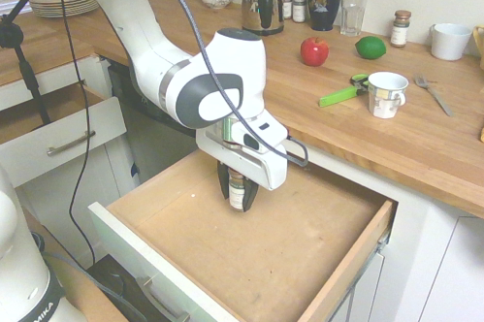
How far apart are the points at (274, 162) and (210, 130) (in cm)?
14.8
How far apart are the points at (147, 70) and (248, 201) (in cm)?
31.0
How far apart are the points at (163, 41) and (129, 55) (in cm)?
5.6
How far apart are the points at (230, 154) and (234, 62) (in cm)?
19.7
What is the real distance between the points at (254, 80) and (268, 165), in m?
0.14
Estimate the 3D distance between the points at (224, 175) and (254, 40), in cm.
28.8
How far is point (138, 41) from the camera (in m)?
0.55
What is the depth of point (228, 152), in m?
0.68
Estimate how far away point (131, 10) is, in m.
0.52
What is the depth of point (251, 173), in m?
0.66
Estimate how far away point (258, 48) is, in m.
0.57
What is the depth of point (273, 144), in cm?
60.2
